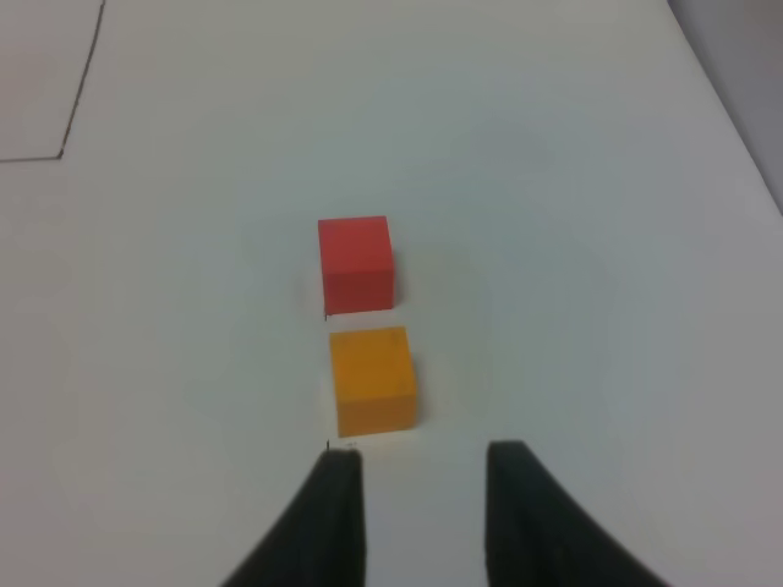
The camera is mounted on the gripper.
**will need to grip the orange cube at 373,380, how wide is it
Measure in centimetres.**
4.0 cm

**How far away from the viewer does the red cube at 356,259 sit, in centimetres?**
40.4 cm

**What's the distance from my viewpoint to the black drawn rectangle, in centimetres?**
52.4 cm

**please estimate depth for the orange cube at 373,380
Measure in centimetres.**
36.0 cm

